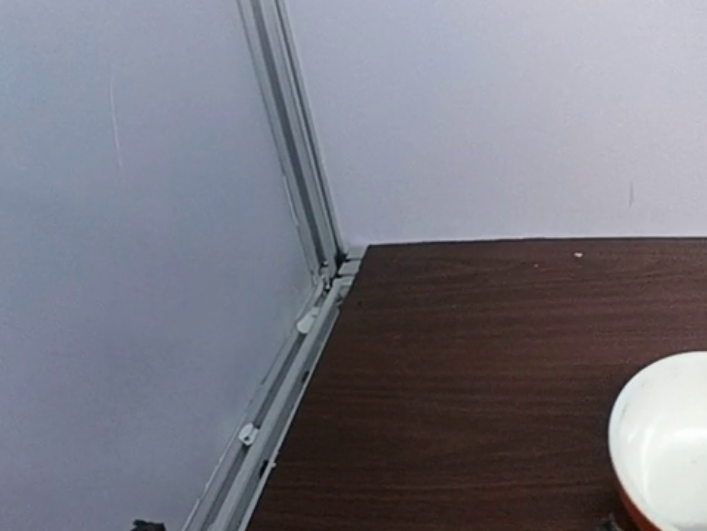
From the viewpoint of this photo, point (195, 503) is 0.291 metres away.
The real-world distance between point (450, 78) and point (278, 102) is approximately 0.157 metres.
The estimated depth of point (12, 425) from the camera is 0.182 metres.
